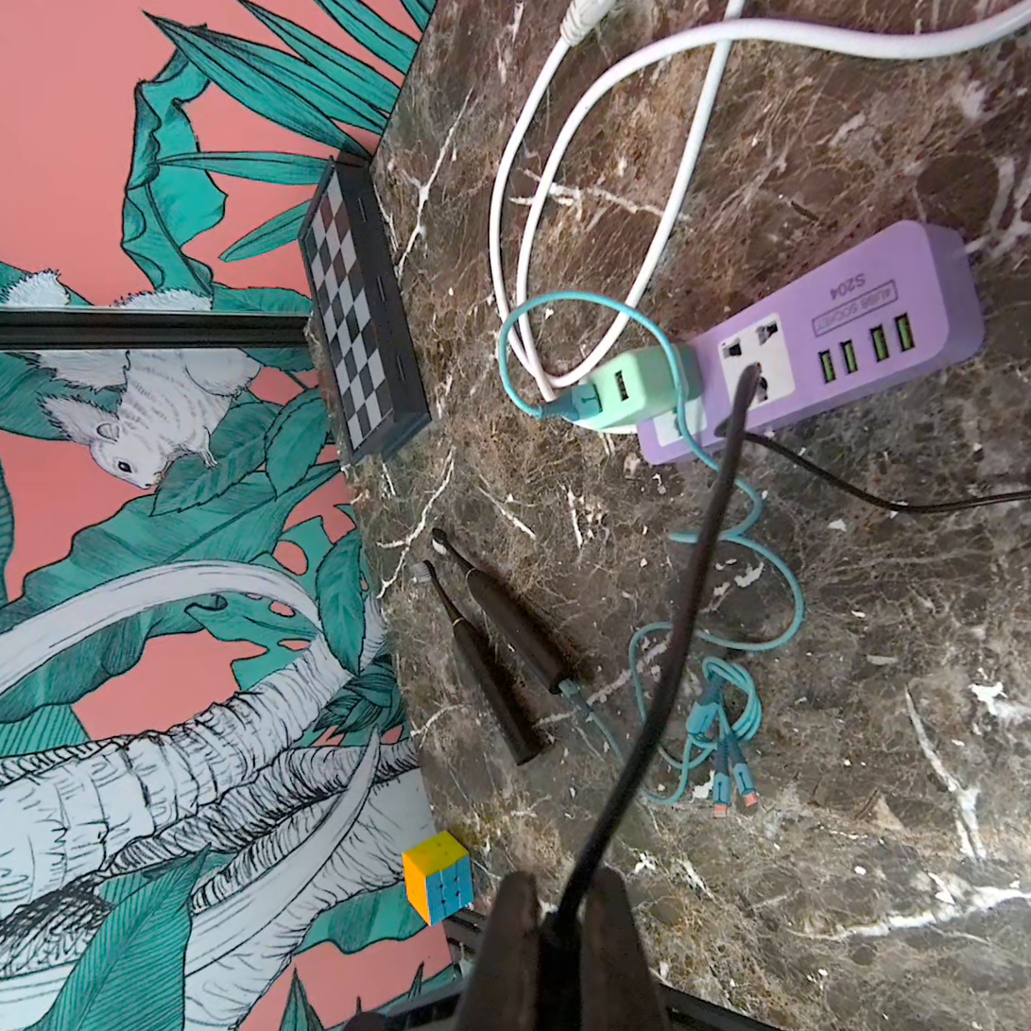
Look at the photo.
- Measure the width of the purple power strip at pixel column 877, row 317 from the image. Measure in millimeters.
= 52
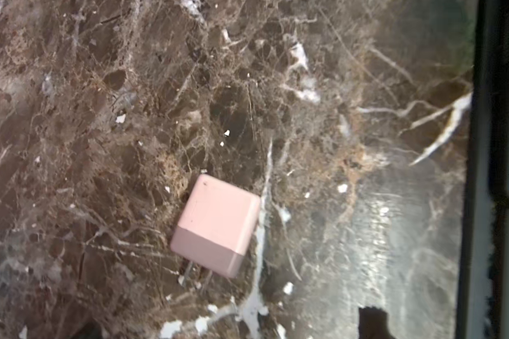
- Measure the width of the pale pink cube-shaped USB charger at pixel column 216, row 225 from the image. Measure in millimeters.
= 41
